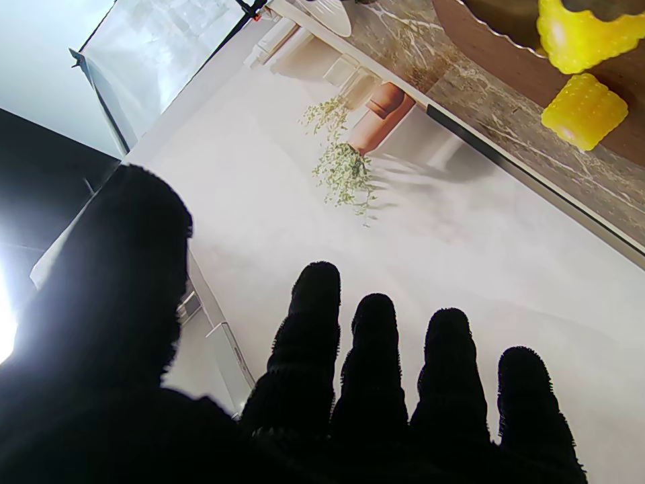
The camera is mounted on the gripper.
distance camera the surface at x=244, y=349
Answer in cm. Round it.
82

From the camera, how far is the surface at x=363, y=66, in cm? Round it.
79

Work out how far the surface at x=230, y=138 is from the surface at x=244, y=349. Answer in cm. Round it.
60

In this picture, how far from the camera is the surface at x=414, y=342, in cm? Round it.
64

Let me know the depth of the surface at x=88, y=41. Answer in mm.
2723

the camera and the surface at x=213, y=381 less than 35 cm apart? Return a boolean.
false

